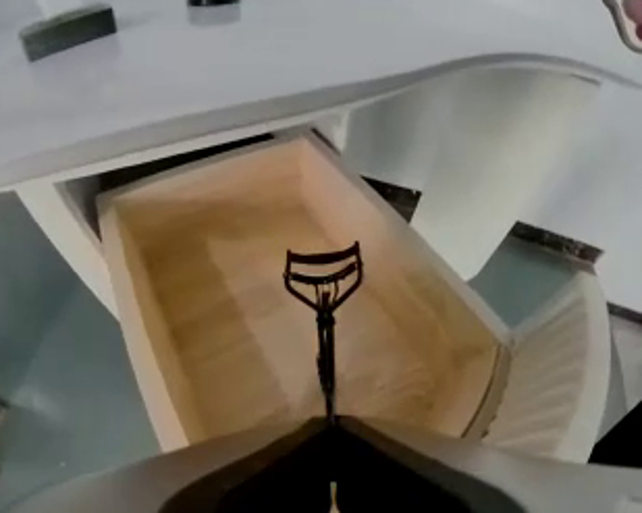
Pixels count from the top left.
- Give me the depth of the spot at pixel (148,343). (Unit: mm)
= 192
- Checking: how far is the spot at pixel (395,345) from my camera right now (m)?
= 0.301
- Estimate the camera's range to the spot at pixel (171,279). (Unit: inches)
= 12.3
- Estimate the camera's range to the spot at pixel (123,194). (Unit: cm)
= 26.7
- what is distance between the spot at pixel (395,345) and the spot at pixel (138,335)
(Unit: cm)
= 22.9
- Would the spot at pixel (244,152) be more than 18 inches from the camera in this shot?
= nope
